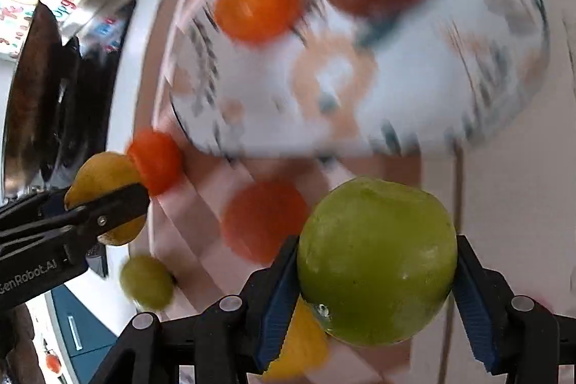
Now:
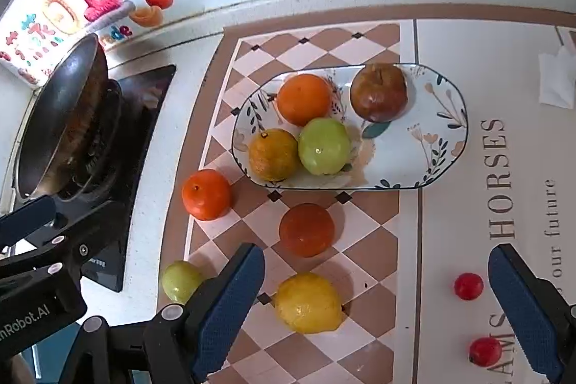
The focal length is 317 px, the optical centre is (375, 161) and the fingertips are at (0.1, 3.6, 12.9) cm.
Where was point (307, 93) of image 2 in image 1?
out of view
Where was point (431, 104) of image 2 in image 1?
out of view
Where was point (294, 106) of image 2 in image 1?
[237, 14]
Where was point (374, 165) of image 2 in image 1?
[375, 101]
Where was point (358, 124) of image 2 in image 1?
[348, 32]
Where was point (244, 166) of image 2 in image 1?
[183, 117]
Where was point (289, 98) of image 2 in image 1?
[230, 4]
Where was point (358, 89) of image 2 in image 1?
out of view
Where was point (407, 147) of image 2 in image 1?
[433, 64]
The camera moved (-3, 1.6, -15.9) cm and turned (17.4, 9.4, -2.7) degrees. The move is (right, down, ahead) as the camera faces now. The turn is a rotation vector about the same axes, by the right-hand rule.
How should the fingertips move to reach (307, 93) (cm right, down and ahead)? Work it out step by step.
In image 1: out of view, so can't triangulate
Depth ≈ 34.0 cm
Right of the camera ≈ -7.6 cm
Down from the camera ≈ -7.5 cm
From the fingertips = (right, down, depth) − fingertips = (-7.6, -7.5, 34.0) − (0.1, 3.6, 12.9) = (-7.7, -11.1, 21.1) cm
Between the fingers? no
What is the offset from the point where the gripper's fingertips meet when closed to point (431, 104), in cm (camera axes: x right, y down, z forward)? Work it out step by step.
In image 1: out of view, so can't triangulate
Depth ≈ 36.6 cm
Right of the camera ≈ 6.7 cm
Down from the camera ≈ -6.6 cm
From the fingertips = (right, down, depth) − fingertips = (6.7, -6.6, 36.6) − (0.1, 3.6, 12.9) = (6.6, -10.2, 23.7) cm
Between the fingers? no
